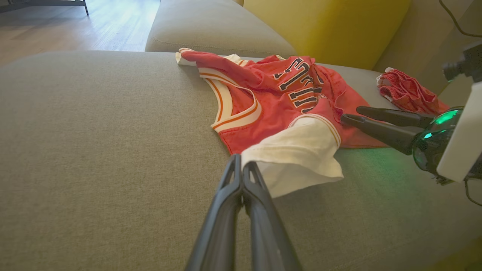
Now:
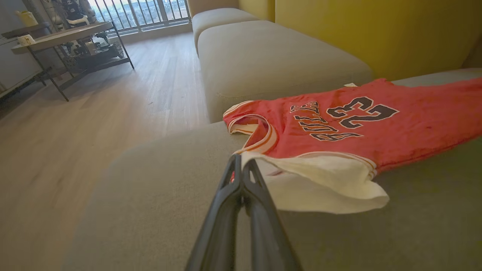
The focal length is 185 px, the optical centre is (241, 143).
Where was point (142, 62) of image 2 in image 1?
[100, 11]
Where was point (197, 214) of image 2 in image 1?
[73, 86]
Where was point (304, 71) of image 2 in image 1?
[238, 38]
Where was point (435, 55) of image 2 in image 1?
[346, 54]
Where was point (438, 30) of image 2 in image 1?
[350, 32]
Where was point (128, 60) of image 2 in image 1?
[83, 4]
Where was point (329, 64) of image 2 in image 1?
[263, 40]
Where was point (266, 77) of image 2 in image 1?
[202, 34]
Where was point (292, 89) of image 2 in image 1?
[224, 50]
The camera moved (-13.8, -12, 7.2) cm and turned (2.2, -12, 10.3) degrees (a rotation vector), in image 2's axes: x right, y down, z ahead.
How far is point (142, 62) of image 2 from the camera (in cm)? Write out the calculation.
In image 1: (100, 11)
Lens distortion: too large to triangulate
Depth ≈ 211.6 cm
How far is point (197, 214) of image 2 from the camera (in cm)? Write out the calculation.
In image 1: (73, 86)
Lens distortion: too large to triangulate
Depth ≈ 23.0 cm
